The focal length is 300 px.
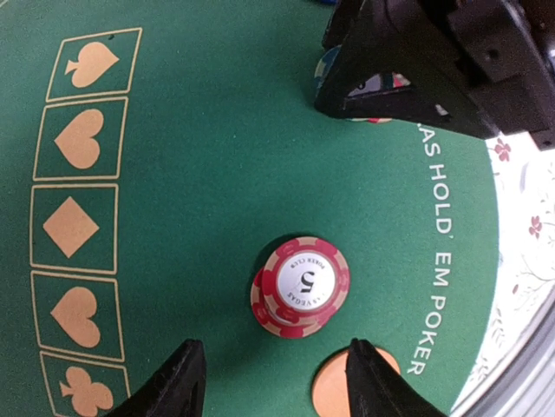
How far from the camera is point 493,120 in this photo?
63 millimetres

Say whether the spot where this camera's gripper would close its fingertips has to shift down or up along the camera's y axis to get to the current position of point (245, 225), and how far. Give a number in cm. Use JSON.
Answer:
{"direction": "up", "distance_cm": 4.2}

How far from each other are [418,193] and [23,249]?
0.213 meters

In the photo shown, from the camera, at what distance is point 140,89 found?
0.132 metres

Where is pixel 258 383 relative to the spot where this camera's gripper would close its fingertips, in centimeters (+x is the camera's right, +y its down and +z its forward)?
(-0.8, 3.4, 3.2)

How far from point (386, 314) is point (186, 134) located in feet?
0.433

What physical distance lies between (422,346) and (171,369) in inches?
5.18

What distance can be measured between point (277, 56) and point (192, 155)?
0.224 ft

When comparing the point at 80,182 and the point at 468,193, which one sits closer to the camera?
the point at 80,182

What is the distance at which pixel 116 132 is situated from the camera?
129 mm

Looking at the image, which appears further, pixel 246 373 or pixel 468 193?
pixel 468 193

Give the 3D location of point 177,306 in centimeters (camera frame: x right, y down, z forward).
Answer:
(-4.5, 4.6, 12.5)

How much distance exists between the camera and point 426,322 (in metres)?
0.137

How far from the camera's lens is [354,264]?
0.136m

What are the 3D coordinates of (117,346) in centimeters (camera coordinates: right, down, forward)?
(-7.7, 6.9, 11.9)

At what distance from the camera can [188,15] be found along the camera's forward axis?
13.9 cm

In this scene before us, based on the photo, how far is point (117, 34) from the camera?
5.26 inches

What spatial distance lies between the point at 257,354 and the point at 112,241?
86 millimetres

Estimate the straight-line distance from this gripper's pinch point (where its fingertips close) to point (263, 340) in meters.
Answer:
0.036

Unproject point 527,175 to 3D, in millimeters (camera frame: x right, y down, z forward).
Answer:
(182, -21, 159)

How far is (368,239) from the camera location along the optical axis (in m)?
0.138

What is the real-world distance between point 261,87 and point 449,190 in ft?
0.381

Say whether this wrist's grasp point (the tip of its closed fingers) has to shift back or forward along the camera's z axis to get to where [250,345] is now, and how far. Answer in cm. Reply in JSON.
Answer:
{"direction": "forward", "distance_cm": 3.3}

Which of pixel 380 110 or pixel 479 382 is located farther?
pixel 479 382

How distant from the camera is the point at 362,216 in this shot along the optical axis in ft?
0.454
